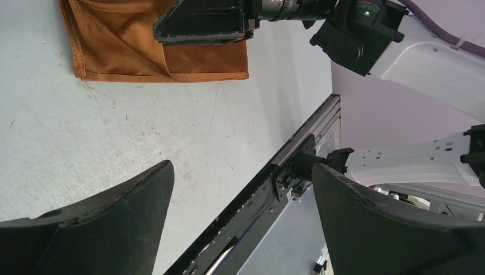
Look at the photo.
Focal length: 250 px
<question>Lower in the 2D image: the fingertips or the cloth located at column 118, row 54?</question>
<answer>The fingertips</answer>
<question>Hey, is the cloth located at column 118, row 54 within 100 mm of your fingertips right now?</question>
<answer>No</answer>
